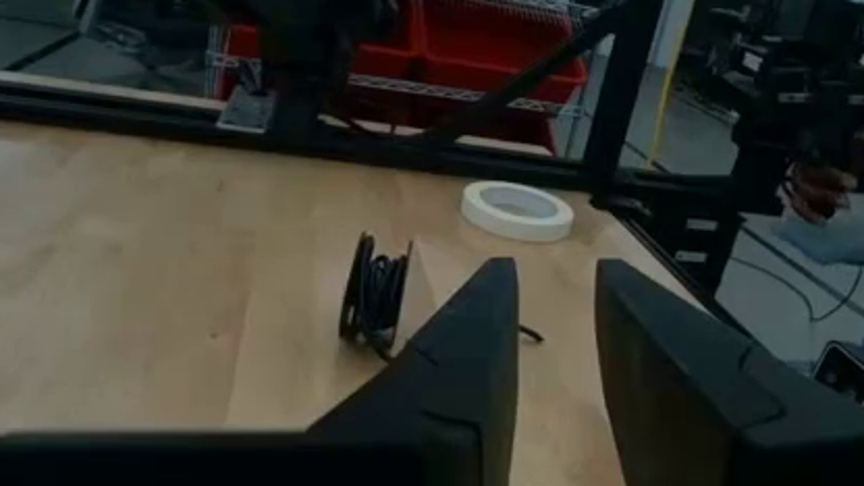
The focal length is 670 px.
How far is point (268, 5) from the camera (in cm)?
55.7
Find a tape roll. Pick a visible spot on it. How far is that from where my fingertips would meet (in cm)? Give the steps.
Where the fingertips would meet: at (554, 288), depth ≈ 11.0 cm
Tape roll: at (532, 219), depth ≈ 66.0 cm
Ahead = object depth - fingertip depth = 66.0 - 11.0 = 55.0 cm
Right of the fingertips ≈ 2.9 cm
Down from the fingertips ≈ 2.8 cm
Straight-line distance = √(ahead² + right² + down²) = √(55.0² + 2.9² + 2.8²) = 55.1 cm
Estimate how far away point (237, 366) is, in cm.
37.8
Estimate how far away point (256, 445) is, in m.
0.035
